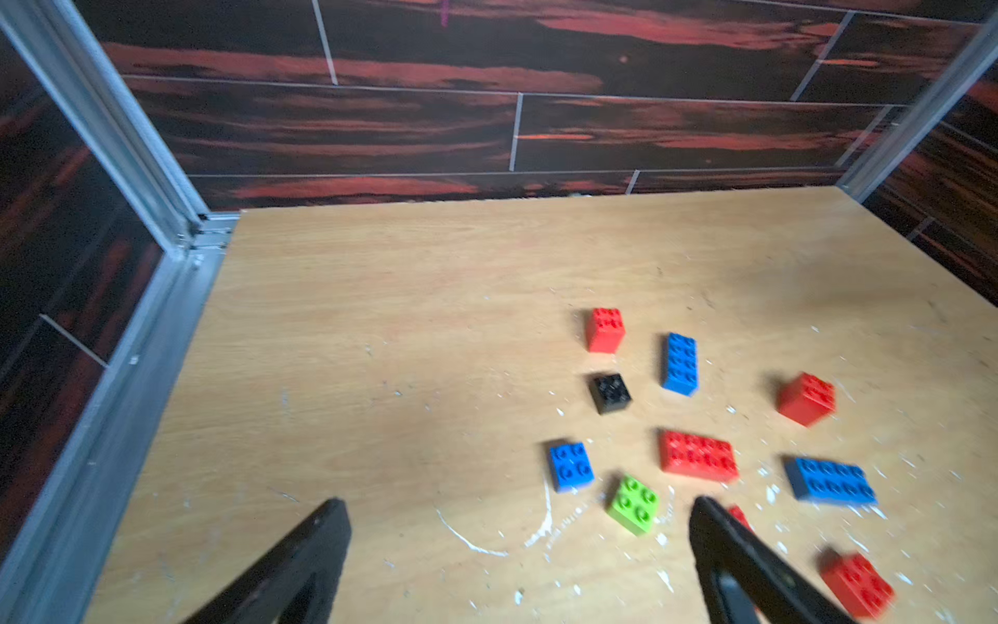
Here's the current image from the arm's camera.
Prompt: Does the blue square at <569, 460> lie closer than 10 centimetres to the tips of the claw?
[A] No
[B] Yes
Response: A

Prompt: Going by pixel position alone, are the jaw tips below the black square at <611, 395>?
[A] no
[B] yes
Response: B

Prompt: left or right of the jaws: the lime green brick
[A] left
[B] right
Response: B

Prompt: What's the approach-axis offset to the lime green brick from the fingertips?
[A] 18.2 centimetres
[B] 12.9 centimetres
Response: B

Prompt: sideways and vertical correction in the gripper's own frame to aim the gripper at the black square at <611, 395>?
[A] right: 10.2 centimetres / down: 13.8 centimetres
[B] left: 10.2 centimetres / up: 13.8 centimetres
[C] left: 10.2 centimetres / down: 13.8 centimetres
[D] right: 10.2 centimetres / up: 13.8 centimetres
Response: A

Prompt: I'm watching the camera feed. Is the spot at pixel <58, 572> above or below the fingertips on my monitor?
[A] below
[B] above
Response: A

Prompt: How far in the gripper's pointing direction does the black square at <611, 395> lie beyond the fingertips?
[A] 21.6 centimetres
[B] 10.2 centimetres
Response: A

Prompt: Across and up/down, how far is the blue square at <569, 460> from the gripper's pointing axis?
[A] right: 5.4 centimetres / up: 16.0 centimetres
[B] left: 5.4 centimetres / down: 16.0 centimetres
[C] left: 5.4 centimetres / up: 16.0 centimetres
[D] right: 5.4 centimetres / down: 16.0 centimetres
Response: D

